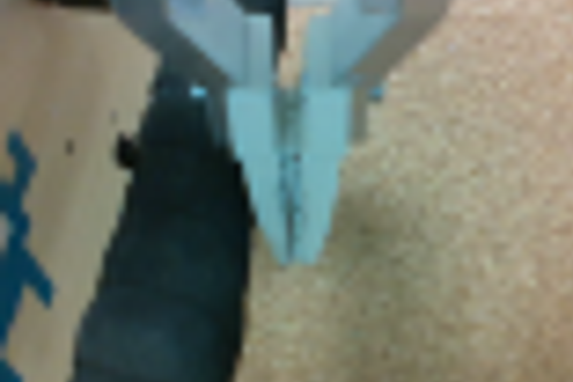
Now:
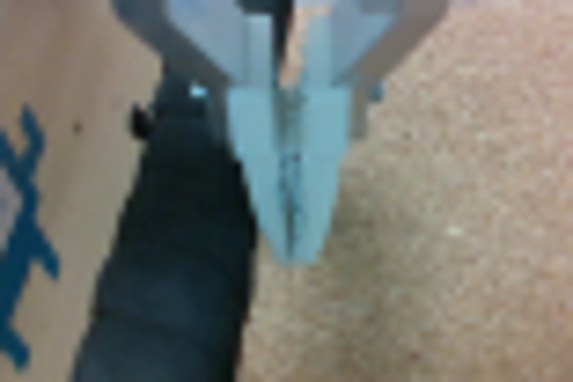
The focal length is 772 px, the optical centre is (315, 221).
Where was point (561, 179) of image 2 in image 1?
[382, 183]
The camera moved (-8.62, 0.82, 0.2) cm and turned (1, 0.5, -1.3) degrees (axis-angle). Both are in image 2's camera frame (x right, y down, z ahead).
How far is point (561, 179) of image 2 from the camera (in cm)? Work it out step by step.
Same point in image 1: (382, 183)
Lens distortion: small
Without the rotation = (382, 183) rotated by (-1, -0.5, 1.3) degrees = (376, 198)
Disparity in x = 376 - 561 = -185 px
Pixels from centre = 376 - 315 = 61 px
Depth = (focal length × move right - pixels from centre × move ahead) / disparity = (772 × (-8.62) - 61 × 0.2) / (-185) = (-6654.64 - 12.2) / (-185) = -6666.84 / (-185) = 36.0 cm
